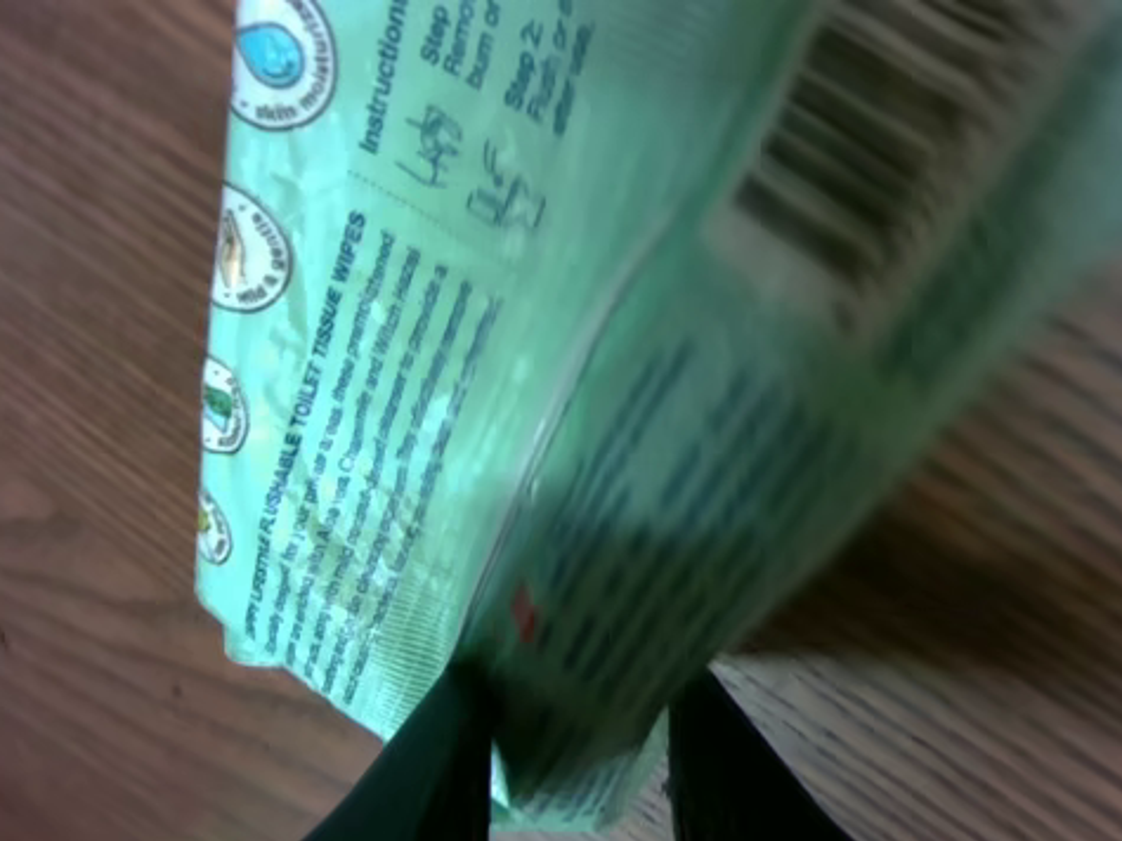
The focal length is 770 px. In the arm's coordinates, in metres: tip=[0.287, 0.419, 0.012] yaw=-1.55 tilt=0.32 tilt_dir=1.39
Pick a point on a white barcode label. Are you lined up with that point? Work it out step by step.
White barcode label: at (927, 74)
Going straight down, the gripper lands at: (600, 703)
Offset right in the picture ≈ 0.028 m
Offset up in the picture ≈ 0.071 m
Picture right, in the arm's axes = (cos(yaw), sin(yaw)) = (cos(-1.55), sin(-1.55)) = (0.021, -1.000)
Picture up, in the arm's axes = (-sin(yaw), cos(yaw)) = (1.000, 0.021)
Move = offset right × picture right + offset up × picture up = 0.028 × (0.021, -1.000) + 0.071 × (1.000, 0.021) = (0.072, -0.027) m
Goal = tip + move = (0.287, 0.419) + (0.072, -0.027) = (0.359, 0.392) m
Distance to move = √(0.072² + (-0.027)²) = 0.077 m
Lined up (within 0.02 m)? 0.077 ≥ 0.02, so no
